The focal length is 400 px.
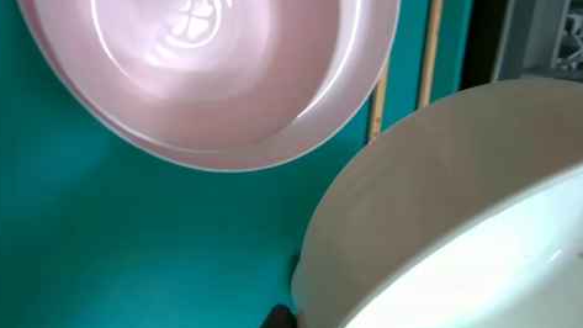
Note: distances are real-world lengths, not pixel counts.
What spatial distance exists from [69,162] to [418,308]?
0.17 metres

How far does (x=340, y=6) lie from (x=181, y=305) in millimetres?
184

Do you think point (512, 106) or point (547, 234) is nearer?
point (512, 106)

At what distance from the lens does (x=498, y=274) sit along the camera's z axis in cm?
12.8

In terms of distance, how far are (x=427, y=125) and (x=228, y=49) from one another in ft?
0.49

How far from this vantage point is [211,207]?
22.9cm

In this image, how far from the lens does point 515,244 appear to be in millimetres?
123

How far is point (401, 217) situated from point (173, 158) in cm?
14.6

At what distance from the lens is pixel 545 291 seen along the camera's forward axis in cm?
12.6

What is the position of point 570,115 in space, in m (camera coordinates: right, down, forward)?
(0.048, -0.008, 0.068)

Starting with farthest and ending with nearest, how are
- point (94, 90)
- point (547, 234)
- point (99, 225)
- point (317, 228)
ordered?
point (99, 225) > point (94, 90) > point (547, 234) > point (317, 228)

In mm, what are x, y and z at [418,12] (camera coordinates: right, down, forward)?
(82, -98, 261)

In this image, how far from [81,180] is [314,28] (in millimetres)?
139

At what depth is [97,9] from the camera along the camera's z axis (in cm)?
18.3

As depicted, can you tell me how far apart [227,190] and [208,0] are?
0.10 m

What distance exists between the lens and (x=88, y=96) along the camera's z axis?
0.560 feet

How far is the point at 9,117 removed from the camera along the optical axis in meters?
0.18

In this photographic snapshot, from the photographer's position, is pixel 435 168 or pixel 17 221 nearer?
pixel 435 168

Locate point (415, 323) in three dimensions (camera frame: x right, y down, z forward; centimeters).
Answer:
(4.2, 5.4, 13.2)

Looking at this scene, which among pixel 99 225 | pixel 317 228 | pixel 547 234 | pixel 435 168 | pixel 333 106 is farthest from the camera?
pixel 333 106

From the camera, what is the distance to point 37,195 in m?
0.19

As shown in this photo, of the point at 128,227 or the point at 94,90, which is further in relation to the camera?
the point at 128,227

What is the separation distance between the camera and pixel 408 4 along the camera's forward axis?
10.10 inches
